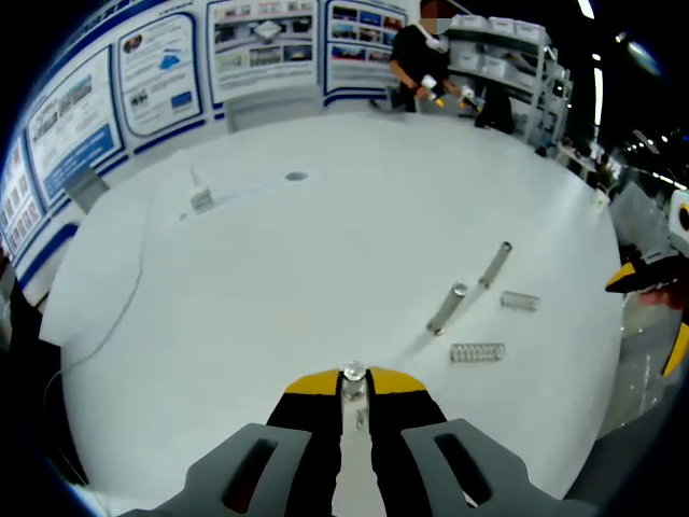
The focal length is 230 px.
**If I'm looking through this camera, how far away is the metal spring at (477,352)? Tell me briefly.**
The depth is 166 mm.

